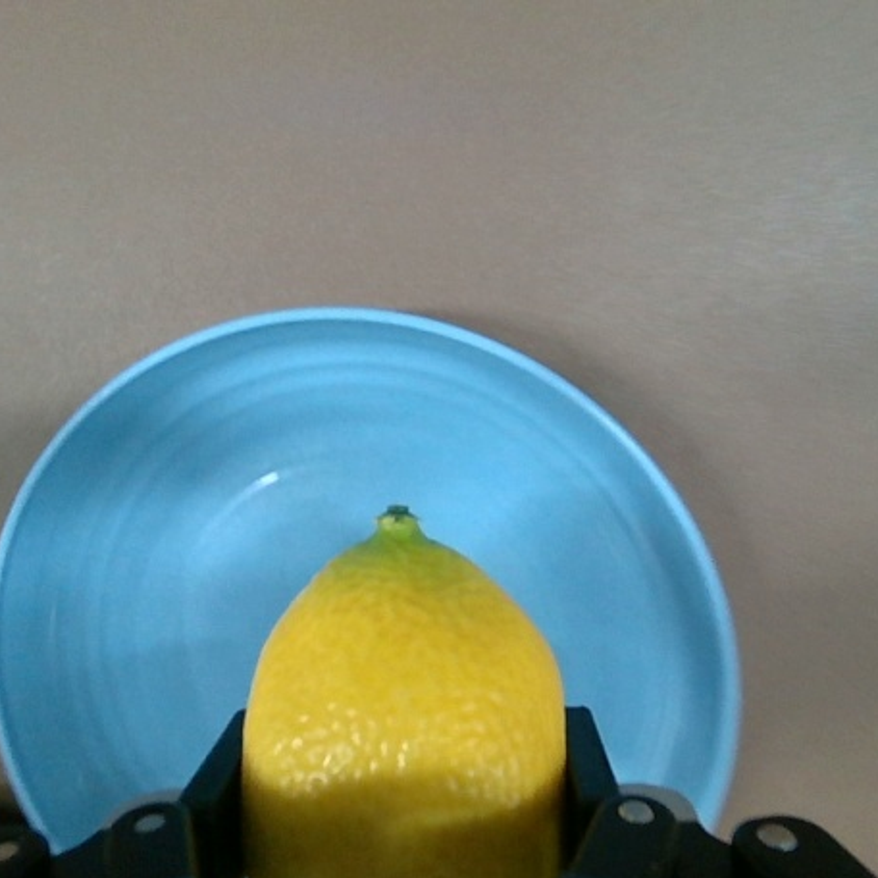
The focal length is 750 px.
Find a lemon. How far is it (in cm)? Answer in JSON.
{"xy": [405, 769], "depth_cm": 11.6}
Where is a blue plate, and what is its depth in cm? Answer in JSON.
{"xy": [191, 499], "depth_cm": 20.9}
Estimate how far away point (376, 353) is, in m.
0.189
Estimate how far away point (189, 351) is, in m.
0.187
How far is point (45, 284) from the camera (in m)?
0.213
